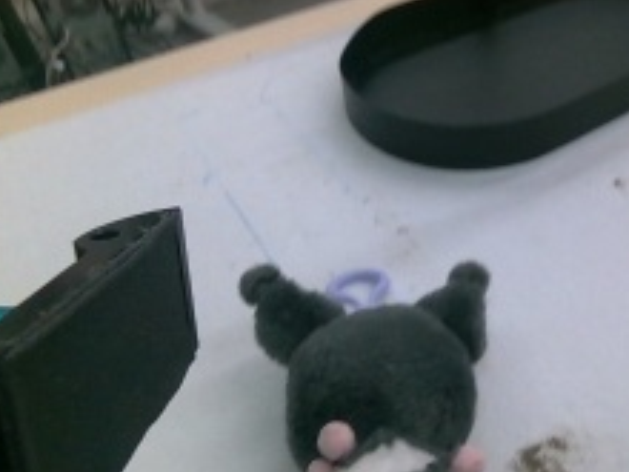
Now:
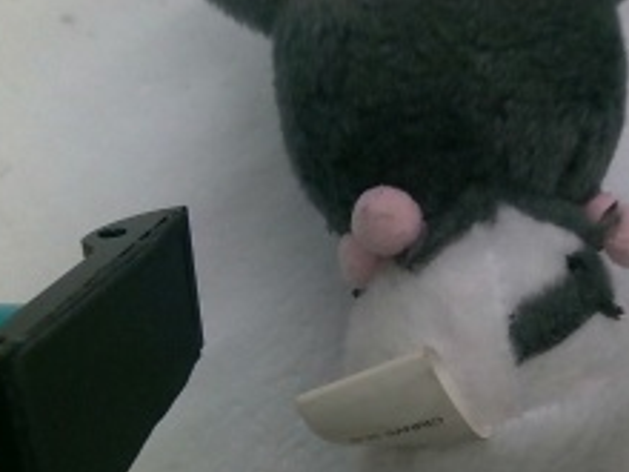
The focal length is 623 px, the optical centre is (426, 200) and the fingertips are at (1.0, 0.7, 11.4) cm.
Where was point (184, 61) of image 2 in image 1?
[226, 395]
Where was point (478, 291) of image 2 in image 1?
out of view
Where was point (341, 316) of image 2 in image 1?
out of view
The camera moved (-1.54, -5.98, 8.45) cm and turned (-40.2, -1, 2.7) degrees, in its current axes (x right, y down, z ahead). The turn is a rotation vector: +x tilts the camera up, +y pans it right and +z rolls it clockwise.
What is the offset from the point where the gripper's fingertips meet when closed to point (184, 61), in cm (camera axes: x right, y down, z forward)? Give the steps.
In image 1: (226, 395)
Lens distortion: small
With the camera's turn undone = (226, 395) rotated by (40.2, 1, -2.7) degrees = (231, -52)
Shift in y = -52 − 61 = -113 px
Pixels from centre = -52 − 200 = -252 px
Depth = (focal length × move down − pixels from centre × move ahead) / shift = (623 × (-5.98) − (-252) × 8.45) / (-113) = (-3725.54 − (-2129.4)) / (-113) = -1596.14 / (-113) = 14.1 cm
Right of the camera = (x − centre x) × depth / focal length = (184 − 426) × 14.1 / 623 = -5.5 cm
Down from the camera = (y − centre y) × depth / focal length = (61 − 200) × 14.1 / 623 = -3.1 cm
From the fingertips = (right, down, depth) − fingertips = (-5.5, -3.1, 14.1) − (1.0, 0.7, 11.4) = (-6.5, -3.8, 2.7) cm
Between the fingers? no
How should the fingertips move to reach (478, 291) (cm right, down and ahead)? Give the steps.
In image 1: out of view, so can't triangulate
Depth by eye ≈ 8.2 cm
Right of the camera = (x − centre x) × depth / focal length = (478 − 426) × 8.2 / 623 = 0.7 cm
Down from the camera = (y − centre y) × depth / focal length = (291 − 200) × 8.2 / 623 = 1.2 cm
From the fingertips = (right, down, depth) − fingertips = (0.7, 1.2, 8.2) − (1.0, 0.7, 11.4) = (-0.3, 0.5, -3.2) cm
Between the fingers? maybe
